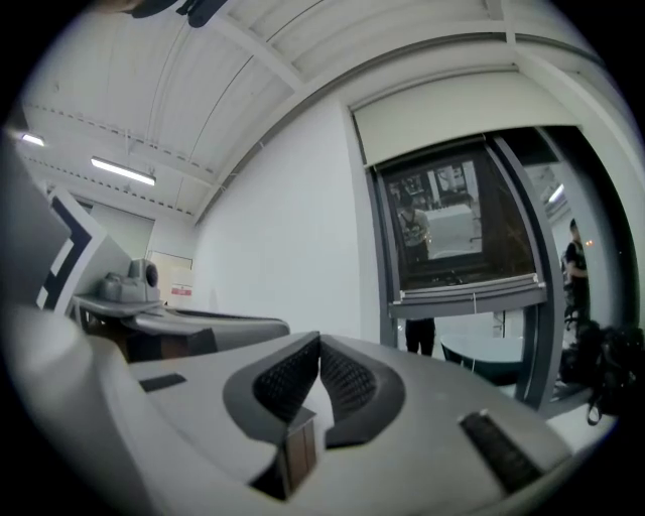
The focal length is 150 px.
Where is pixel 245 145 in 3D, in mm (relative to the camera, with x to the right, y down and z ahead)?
(-806, -1159, 1302)

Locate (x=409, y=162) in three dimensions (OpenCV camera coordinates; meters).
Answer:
(0.469, -0.492, 0.670)

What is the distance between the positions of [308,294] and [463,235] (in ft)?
2.219

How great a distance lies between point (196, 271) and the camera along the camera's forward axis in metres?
2.319

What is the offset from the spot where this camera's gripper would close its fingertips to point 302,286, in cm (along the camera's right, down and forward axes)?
(-6.7, 7.2, 47.9)

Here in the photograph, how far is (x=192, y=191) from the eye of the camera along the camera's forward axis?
2.156 metres

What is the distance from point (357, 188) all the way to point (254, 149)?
1.565 m

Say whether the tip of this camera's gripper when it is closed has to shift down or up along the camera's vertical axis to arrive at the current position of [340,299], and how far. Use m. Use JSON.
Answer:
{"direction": "down", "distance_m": 0.090}

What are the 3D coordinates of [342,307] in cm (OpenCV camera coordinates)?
(6.5, 16.7, 46.1)

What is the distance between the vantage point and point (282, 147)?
40.33 inches

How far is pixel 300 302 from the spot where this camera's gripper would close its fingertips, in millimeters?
494

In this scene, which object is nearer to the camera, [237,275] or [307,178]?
[307,178]

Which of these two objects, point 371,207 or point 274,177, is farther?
point 274,177

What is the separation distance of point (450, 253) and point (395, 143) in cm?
60.1

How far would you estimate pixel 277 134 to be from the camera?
1.207 m

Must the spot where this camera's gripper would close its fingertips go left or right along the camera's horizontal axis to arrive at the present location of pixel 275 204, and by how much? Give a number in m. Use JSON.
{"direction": "left", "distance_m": 0.267}

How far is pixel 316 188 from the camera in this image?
2.143 feet

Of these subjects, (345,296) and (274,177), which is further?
(274,177)

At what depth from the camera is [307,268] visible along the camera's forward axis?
58.8 cm

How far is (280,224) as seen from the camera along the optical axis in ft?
2.550

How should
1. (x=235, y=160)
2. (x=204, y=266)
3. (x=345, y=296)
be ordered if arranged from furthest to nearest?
(x=204, y=266)
(x=235, y=160)
(x=345, y=296)

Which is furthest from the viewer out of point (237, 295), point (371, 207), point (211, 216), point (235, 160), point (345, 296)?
point (211, 216)

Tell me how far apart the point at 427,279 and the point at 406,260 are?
124 millimetres

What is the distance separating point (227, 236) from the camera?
1.354 m

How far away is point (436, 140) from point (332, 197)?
581 millimetres

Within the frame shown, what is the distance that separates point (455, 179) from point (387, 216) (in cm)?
37.4

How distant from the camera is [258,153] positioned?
4.567 feet
